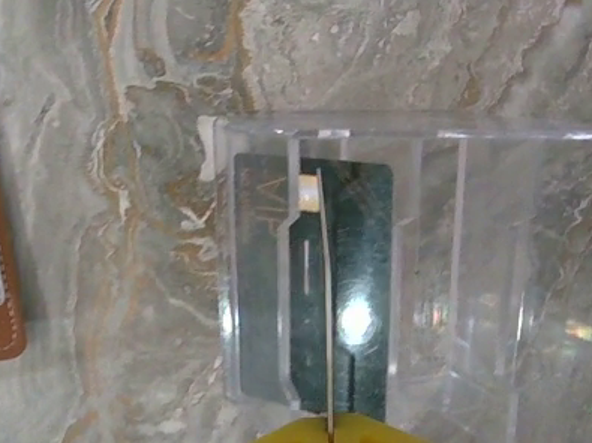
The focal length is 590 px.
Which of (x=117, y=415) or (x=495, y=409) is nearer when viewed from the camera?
(x=117, y=415)

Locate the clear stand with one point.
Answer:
(559, 279)

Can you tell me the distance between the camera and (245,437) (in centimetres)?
22.5

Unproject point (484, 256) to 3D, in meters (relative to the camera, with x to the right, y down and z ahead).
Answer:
(0.074, 0.014, 0.225)

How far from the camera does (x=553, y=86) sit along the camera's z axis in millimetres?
213

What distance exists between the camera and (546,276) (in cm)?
23.2

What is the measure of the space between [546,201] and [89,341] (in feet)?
0.581

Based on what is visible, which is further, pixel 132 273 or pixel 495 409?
pixel 495 409

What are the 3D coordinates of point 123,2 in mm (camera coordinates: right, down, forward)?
(-53, -67, 181)

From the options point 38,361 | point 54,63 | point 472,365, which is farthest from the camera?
point 472,365

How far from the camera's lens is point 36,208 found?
191 millimetres

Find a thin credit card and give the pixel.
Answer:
(316, 294)

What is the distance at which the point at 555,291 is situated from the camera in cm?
23.5

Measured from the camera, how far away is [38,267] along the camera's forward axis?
195 mm

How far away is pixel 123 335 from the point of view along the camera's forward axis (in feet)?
0.675

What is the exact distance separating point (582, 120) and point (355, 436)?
184 millimetres

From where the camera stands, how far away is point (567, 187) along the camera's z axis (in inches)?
8.84

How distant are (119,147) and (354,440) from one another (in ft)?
0.457

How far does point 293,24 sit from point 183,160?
0.057 metres
